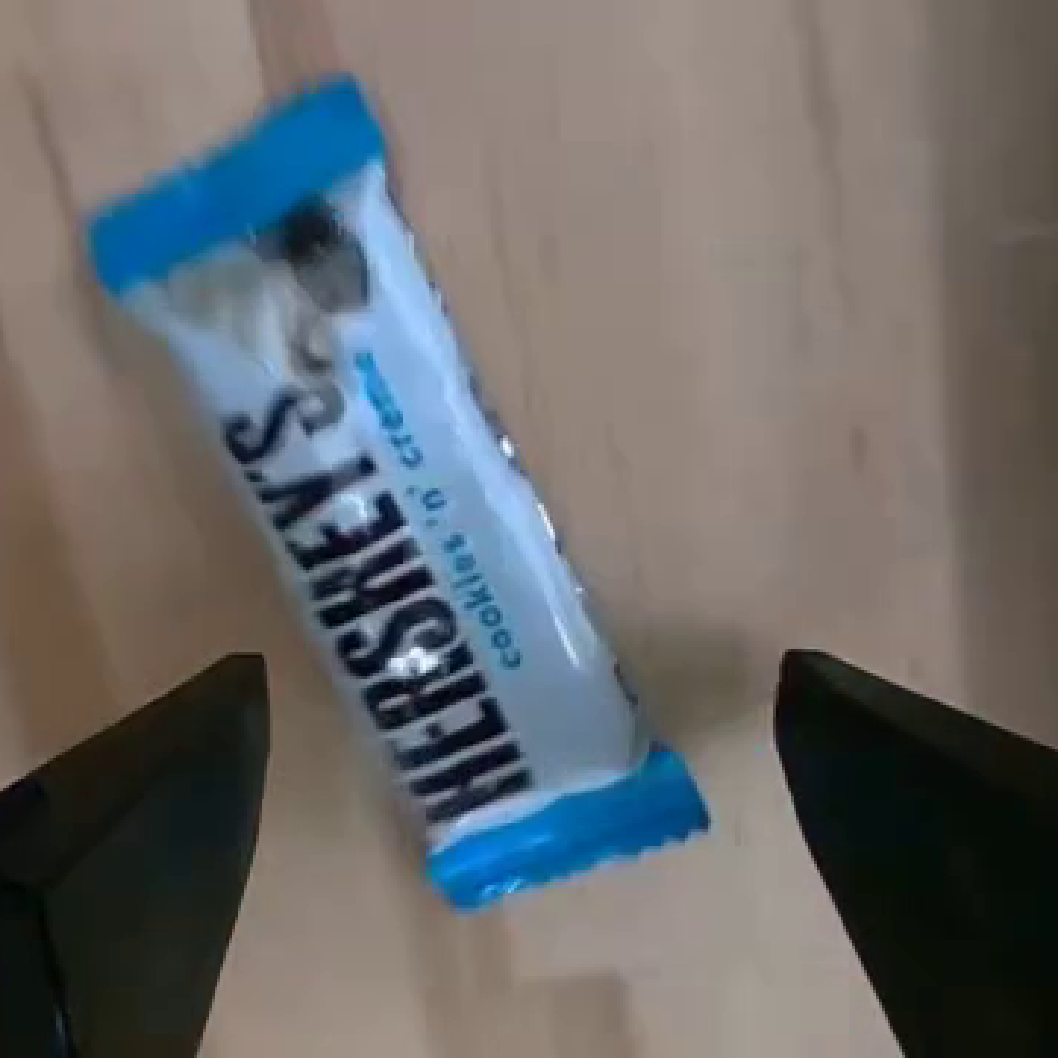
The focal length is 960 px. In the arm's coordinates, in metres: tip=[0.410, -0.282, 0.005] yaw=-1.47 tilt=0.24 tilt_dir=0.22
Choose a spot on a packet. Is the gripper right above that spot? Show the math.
Packet: pixel (254, 254)
Spot straight below the gripper: (537, 692)
Offset right in the image ≈ -0.031 m
Offset up in the image ≈ 0.047 m
Image right, in the arm's axes = (cos(yaw), sin(yaw)) = (cos(-1.47), sin(-1.47)) = (0.101, -0.995)
Image up, in the arm's axes = (-sin(yaw), cos(yaw)) = (0.995, 0.101)
Move = offset right * image right + offset up * image up = -0.031 * (0.101, -0.995) + 0.047 * (0.995, 0.101) = (0.044, 0.036) m
New position = tip + move = (0.410, -0.282) + (0.044, 0.036) = (0.454, -0.246) m
Length of the move = sqrt(0.044^2 + 0.036^2) = 0.057 m
Lined up (within 0.02 m)? 0.057 >= 0.02, so no
